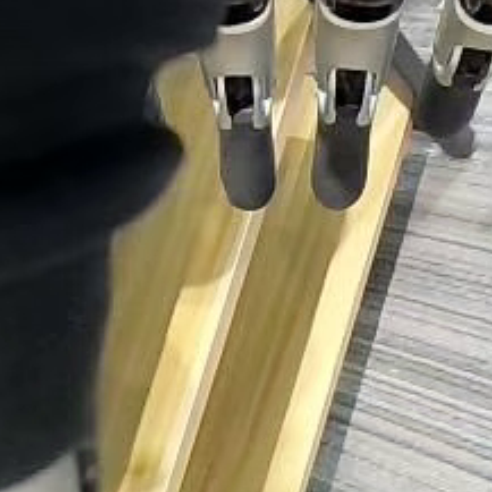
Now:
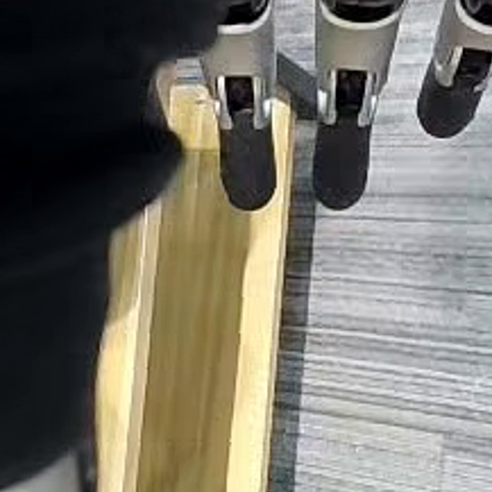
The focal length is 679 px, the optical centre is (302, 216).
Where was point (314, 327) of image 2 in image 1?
[381, 344]
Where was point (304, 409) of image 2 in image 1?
[354, 425]
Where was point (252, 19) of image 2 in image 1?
on the gripper
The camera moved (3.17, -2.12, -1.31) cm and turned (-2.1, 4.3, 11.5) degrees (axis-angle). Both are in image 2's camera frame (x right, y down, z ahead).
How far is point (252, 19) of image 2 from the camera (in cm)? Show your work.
Same point in image 1: it moves with the camera, so can't triangulate
Depth ≈ 12.2 cm
